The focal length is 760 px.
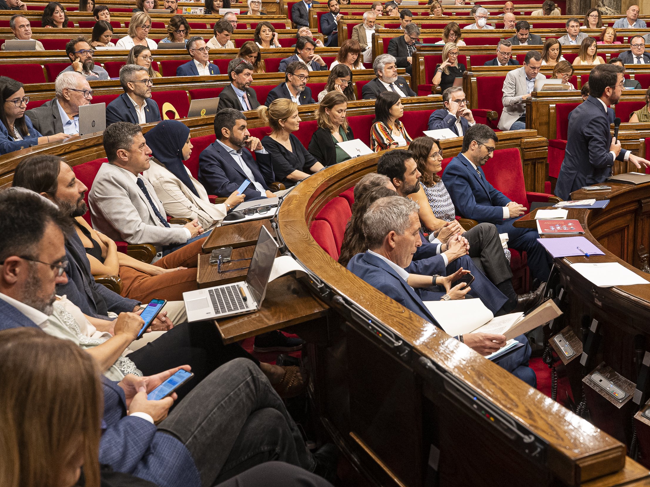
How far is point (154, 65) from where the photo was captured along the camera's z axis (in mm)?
6480

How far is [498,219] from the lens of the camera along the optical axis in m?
3.97

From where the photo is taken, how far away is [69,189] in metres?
2.62

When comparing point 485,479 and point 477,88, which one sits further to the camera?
point 477,88

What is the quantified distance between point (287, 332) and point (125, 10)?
8.37 meters

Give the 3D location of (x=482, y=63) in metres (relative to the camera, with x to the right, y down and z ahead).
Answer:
(1.73, -1.98, 8.19)

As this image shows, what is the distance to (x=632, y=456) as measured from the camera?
86.9 inches

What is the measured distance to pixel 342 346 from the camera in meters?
1.89

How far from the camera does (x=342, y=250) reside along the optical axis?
253 cm

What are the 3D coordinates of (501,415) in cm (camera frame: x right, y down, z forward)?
(27, 27, 115)

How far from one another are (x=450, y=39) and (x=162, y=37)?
2.87 m

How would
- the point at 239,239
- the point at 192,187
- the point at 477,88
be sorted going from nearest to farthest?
the point at 239,239, the point at 192,187, the point at 477,88

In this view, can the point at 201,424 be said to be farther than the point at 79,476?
Yes

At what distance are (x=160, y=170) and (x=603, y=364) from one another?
7.46 feet

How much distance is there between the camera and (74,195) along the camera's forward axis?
8.66 feet

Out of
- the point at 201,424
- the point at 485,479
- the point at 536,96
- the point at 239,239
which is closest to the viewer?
the point at 485,479

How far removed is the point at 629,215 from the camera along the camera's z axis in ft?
12.6

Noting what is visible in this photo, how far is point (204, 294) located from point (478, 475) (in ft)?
3.73

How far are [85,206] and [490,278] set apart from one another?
71.1 inches

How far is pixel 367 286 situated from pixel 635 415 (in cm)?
87

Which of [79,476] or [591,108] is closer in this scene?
[79,476]

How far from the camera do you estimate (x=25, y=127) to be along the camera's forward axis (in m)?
4.38

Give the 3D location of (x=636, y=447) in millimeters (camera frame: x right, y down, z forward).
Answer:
(919, 605, 2171)
